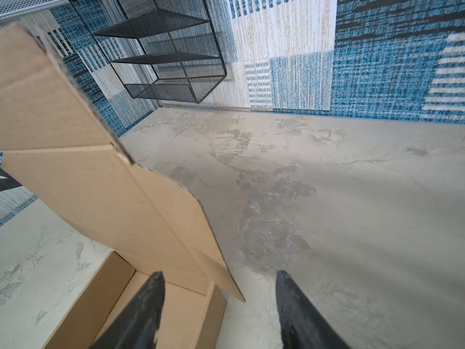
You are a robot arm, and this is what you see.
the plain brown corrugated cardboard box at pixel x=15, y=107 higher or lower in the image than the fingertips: Higher.
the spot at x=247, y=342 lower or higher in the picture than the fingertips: Lower.
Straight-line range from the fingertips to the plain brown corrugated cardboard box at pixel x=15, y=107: 127 millimeters.
